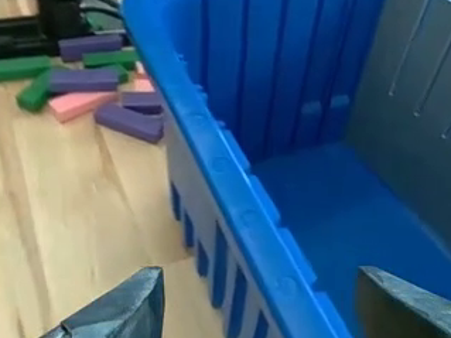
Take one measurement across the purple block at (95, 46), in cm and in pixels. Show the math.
Physical span ≈ 7.7 cm
Endpoints: (59, 52), (122, 43)
Span in the image = √((122 - 59)² + (52 - 43)²) = 64 px
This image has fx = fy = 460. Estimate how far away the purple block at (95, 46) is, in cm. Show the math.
Distance from the camera = focal length × physical span / span in the image = 460 × 7.7 / 64 = 55.3 cm
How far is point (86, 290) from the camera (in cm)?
37.4
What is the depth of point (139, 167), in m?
0.466
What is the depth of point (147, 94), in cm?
52.2
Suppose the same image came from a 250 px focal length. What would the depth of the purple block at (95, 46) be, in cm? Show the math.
Distance from the camera = focal length × physical span / span in the image = 250 × 7.7 / 64 = 30.1 cm
